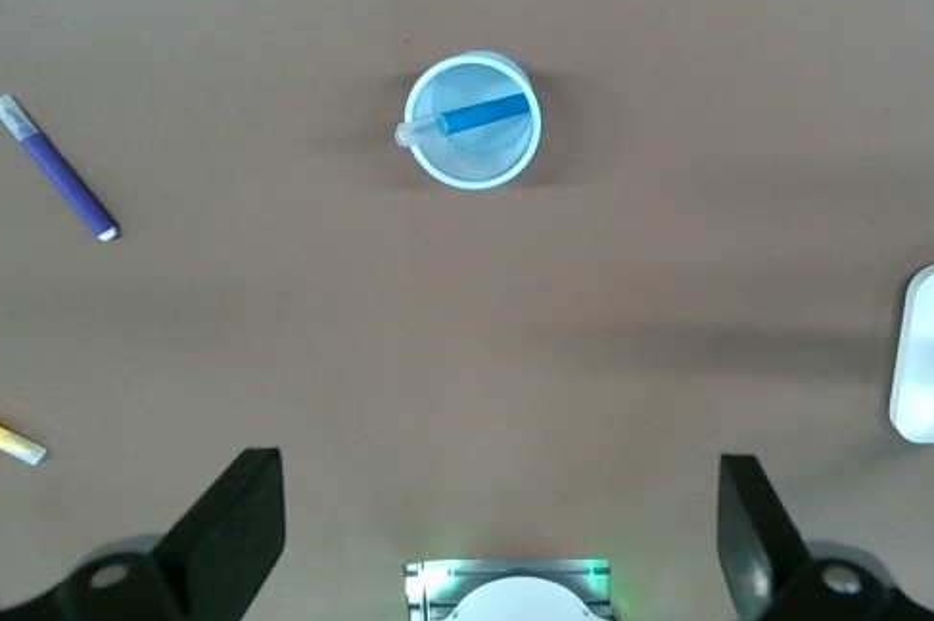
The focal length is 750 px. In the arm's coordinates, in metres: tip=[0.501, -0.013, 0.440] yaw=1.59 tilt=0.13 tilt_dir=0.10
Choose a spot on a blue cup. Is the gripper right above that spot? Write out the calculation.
Blue cup: pixel (497, 175)
Going straight down, the gripper lands at: (530, 163)
Gap right in the image: about -0.023 m
Gap up in the image: about -0.011 m
Image right, in the arm's axes = (cos(yaw), sin(yaw)) = (cos(1.59), sin(1.59)) = (-0.019, 1.000)
Image up, in the arm's axes = (-sin(yaw), cos(yaw)) = (-1.000, -0.019)
Move = gap right * image right + gap up * image up = -0.023 * (-0.019, 1.000) + (-0.011) * (-1.000, -0.019) = (0.011, -0.023) m
Goal = tip + move = (0.501, -0.013) + (0.011, -0.023) = (0.512, -0.036) m
Distance to move = sqrt(0.011^2 + (-0.023)^2) = 0.025 m
Lined up (within 0.02 m)? 0.025 >= 0.02, so no
